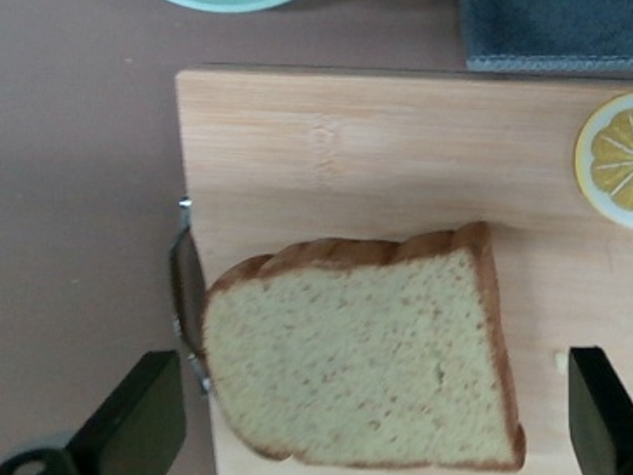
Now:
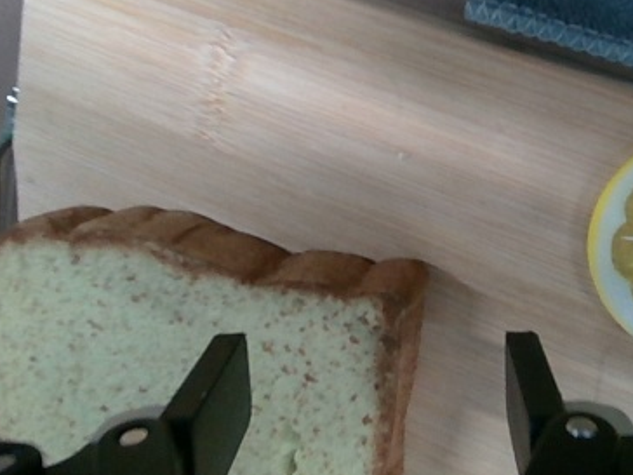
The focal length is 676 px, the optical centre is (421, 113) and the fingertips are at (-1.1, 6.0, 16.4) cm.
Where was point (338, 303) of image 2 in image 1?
[443, 258]
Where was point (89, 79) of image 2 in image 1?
[238, 173]
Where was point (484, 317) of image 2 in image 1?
[530, 243]
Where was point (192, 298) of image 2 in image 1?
[350, 287]
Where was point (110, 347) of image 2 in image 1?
[302, 338]
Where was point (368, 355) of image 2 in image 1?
[469, 284]
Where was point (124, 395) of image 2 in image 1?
[318, 367]
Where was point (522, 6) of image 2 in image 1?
[500, 54]
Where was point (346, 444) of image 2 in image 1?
[471, 346]
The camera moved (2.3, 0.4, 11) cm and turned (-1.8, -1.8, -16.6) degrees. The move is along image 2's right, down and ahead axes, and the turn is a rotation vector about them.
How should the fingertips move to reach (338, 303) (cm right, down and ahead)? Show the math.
Same point in image 1: (443, 258)
Lens distortion: small
With the camera's turn undone = (443, 258) rotated by (1.8, 1.8, 16.6) degrees = (425, 240)
Disparity in x = 425 − 338 = 87 px
Pixels from centre = 425 − 421 = 4 px
Depth = (focal length × move right − pixels from centre × move ahead) ÷ disparity = (676 × 2.3 − 4 × 11) ÷ 87 = (1554.8 − 44) ÷ 87 = 1510.8 ÷ 87 = 17.4 cm
Right of the camera = (x − centre x) × depth ÷ focal length = (338 − 421) × 17.4 ÷ 676 = -2.1 cm
Down from the camera = (y − centre y) × depth ÷ focal length = (303 − 113) × 17.4 ÷ 676 = 4.9 cm
Offset = (right, down, depth) − fingertips = (-2.1, 4.9, 17.4) − (-1.1, 6.0, 16.4) = (-1.0, -1.1, 1.0) cm
Is that point where the fingertips would close? maybe
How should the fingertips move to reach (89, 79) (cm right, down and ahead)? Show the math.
Same point in image 1: (238, 173)
Lens distortion: small
With the camera's turn undone = (238, 173) rotated by (1.8, 1.8, 16.6) degrees = (254, 100)
Disparity in x = 254 − 89 = 165 px
Pixels from centre = 254 − 421 = -167 px
Depth = (focal length × move right − pixels from centre × move ahead) ÷ disparity = (676 × 2.3 − (-167) × 11) ÷ 165 = (1554.8 − (-1837)) ÷ 165 = 3391.8 ÷ 165 = 20.6 cm
Right of the camera = (x − centre x) × depth ÷ focal length = (89 − 421) × 20.6 ÷ 676 = -10.1 cm
Down from the camera = (y − centre y) × depth ÷ focal length = (79 − 113) × 20.6 ÷ 676 = -1.0 cm
Offset = (right, down, depth) − fingertips = (-10.1, -1.0, 20.6) − (-1.1, 6.0, 16.4) = (-9.0, -7.0, 4.2) cm
Is that point where the fingertips would close? no
